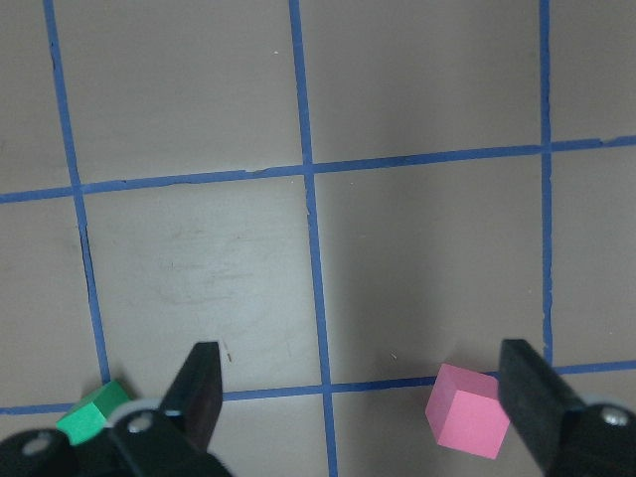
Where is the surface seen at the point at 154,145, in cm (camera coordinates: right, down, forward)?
(-17.2, -9.2, 46.6)

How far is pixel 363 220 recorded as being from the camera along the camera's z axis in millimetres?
476

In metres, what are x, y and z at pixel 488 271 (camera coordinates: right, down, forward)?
(0.169, 0.036, 0.483)

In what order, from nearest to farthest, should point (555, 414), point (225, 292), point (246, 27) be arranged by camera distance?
point (555, 414), point (246, 27), point (225, 292)

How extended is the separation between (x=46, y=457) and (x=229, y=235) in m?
0.40

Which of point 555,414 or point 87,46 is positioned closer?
point 555,414

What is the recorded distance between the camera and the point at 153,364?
501 millimetres

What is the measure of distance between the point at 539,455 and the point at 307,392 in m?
0.41

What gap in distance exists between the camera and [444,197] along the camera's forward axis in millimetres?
472

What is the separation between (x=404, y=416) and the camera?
1.665ft

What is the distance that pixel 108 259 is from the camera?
484 millimetres

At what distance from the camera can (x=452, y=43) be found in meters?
0.45

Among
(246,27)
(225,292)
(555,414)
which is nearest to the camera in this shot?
(555,414)

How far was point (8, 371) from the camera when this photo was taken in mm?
503

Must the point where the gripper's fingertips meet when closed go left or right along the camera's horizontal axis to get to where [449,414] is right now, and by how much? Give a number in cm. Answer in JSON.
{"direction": "right", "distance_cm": 10.7}

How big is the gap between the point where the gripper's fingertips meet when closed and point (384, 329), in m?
0.34

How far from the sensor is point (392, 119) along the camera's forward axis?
1.513ft

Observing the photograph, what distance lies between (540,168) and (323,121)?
22.3 centimetres

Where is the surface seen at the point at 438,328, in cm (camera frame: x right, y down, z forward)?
(11.9, 9.7, 49.2)

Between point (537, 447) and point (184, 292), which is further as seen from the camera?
point (184, 292)

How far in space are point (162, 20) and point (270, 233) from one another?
0.758ft

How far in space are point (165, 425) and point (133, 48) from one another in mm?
445

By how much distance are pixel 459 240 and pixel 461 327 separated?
0.09 metres

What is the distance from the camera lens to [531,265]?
0.48 meters

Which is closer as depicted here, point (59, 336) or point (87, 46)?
point (87, 46)

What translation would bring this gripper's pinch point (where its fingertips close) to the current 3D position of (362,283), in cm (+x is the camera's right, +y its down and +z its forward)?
(2.6, 1.0, 32.7)

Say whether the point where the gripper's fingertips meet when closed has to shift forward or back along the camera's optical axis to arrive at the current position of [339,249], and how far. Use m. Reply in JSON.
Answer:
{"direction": "forward", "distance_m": 0.322}
